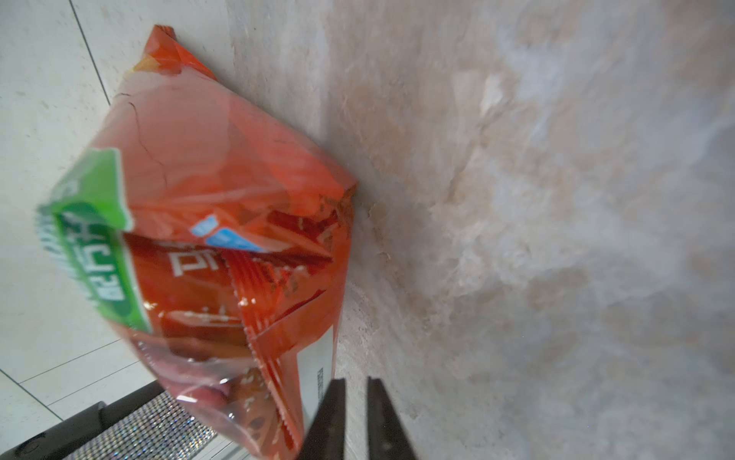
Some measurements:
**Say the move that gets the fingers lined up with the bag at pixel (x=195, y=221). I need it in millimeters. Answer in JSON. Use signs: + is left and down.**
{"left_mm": 41, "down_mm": -63}

